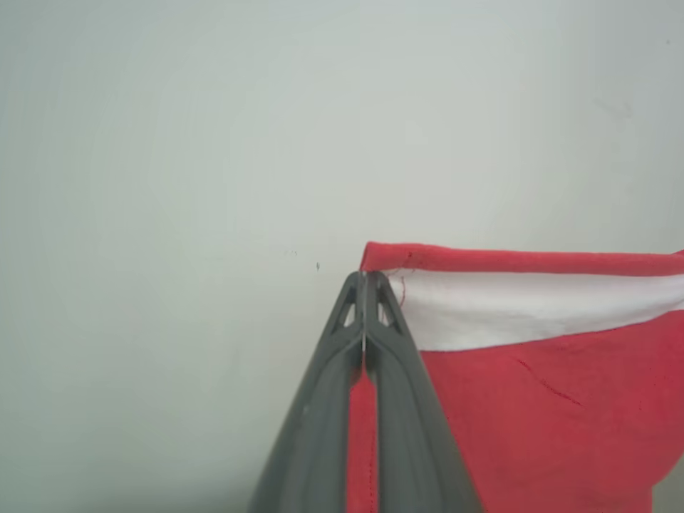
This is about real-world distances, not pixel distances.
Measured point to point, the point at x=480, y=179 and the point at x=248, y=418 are 14.9 inches apart.
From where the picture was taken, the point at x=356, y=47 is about 11.6 inches away.
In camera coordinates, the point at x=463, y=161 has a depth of 14.3 inches.
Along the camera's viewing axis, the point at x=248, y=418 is 16.1 inches out.
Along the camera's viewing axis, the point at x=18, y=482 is 13.8 inches out.
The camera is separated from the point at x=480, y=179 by 15.0 inches.
